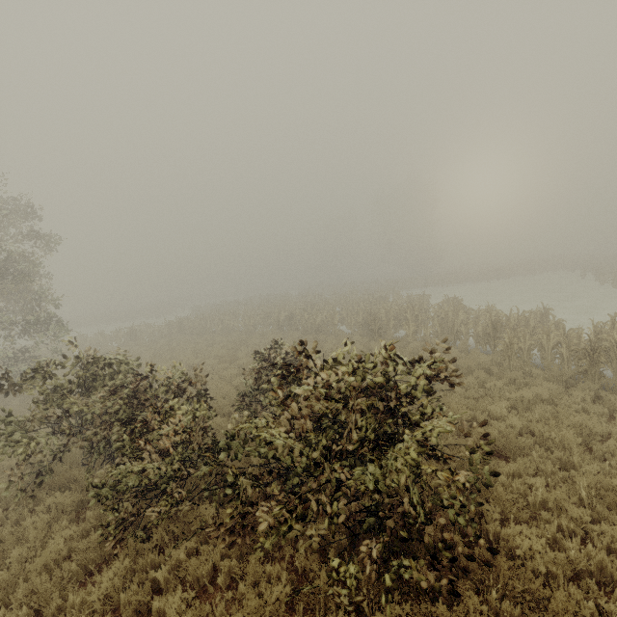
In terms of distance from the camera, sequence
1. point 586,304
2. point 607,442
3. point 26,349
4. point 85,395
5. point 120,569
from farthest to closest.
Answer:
point 586,304
point 26,349
point 85,395
point 607,442
point 120,569

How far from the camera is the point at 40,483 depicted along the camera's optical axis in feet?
23.2

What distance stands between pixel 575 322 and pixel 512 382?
1234 centimetres

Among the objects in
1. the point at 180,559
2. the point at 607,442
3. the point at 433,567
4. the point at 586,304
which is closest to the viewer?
the point at 433,567

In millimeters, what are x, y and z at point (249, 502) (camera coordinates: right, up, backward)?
(-885, -2900, -4605)

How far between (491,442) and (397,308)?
53.4 ft

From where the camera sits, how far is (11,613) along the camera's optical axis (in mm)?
4621

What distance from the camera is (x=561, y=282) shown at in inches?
1339

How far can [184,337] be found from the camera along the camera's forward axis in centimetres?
2569

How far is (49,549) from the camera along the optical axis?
555 cm

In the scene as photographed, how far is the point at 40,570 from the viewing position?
5.31 metres

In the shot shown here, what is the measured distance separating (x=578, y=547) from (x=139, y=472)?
731cm

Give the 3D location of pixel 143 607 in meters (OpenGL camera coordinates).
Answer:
(-2.54, -4.60, -4.74)

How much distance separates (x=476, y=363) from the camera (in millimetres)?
12297

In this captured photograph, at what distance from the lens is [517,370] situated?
435 inches

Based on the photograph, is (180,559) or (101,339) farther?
(101,339)

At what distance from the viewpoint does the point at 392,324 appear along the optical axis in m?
18.4

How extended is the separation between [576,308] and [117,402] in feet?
92.2

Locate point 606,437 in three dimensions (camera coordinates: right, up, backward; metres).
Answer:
(7.21, -3.11, -7.46)

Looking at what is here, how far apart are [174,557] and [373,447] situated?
159 inches

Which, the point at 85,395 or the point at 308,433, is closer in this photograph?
the point at 308,433
